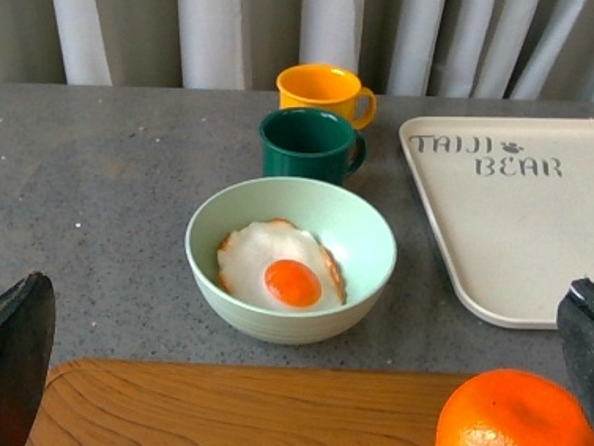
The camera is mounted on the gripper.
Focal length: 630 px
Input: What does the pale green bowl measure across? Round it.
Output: It measures about 12 cm.
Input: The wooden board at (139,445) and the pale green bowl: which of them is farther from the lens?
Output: The pale green bowl is the more distant one.
